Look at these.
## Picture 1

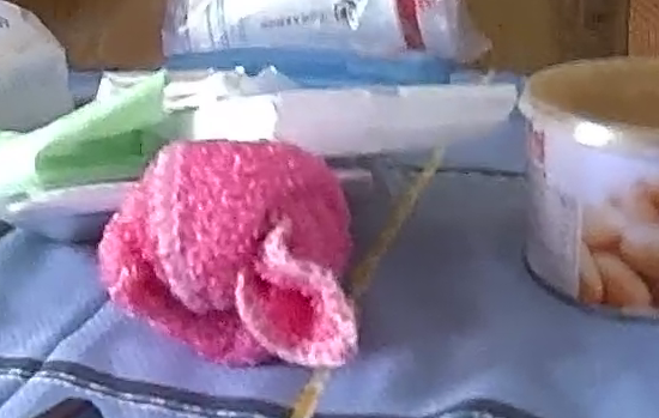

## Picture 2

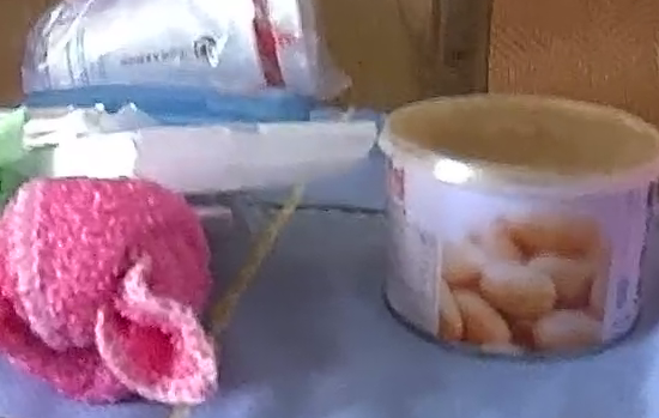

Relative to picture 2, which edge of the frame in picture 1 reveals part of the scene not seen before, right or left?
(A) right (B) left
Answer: (B) left
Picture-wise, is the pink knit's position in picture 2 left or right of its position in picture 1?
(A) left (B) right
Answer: (A) left
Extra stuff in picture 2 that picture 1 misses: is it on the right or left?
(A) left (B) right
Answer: (B) right
